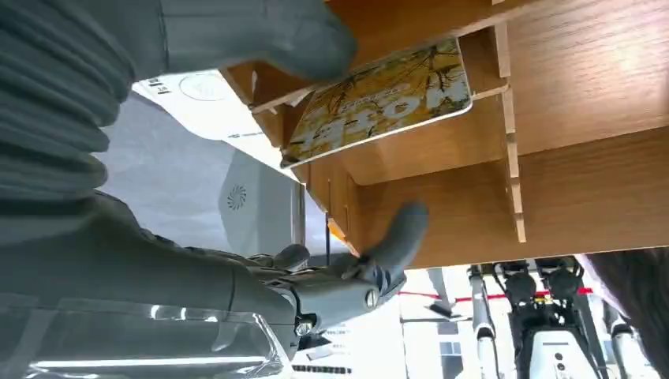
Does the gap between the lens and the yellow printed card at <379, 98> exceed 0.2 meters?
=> No.
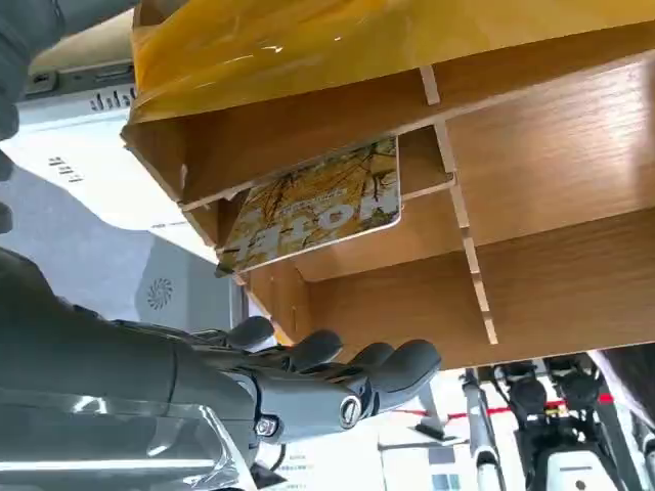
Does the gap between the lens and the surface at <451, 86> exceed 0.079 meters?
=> Yes.
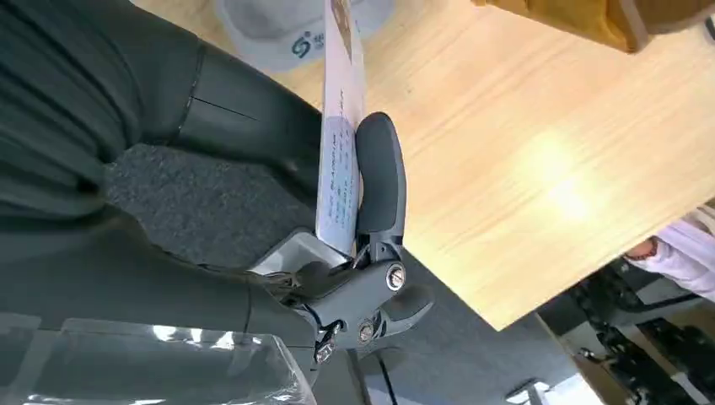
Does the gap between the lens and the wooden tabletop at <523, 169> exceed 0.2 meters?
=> Yes.
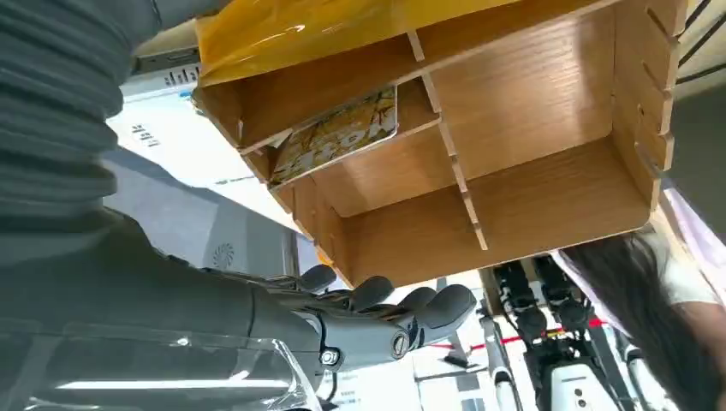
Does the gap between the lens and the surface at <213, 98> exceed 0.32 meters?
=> No.
